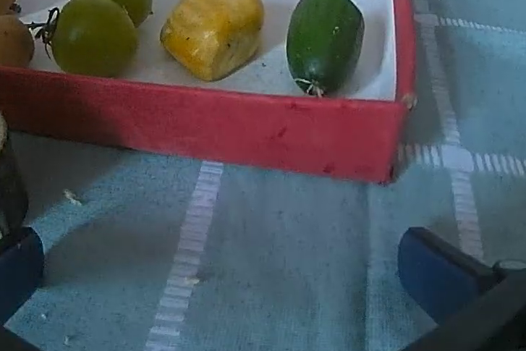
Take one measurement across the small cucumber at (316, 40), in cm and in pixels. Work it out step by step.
True size ≈ 2.9 cm
Edge pixels: (287, 34), (360, 49)
Apparent size = √((360 − 287)² + (49 − 34)²) = 75 px
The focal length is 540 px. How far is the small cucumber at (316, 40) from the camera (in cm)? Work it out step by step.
Depth = focal length × true size / apparent size = 540 × 2.9 / 75 = 20.9 cm
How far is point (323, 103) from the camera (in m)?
0.161
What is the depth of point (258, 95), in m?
0.164
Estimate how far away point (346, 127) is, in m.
0.164
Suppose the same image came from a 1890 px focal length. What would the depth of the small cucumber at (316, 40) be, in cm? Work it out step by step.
Depth = focal length × true size / apparent size = 1890 × 2.9 / 75 = 73.1 cm
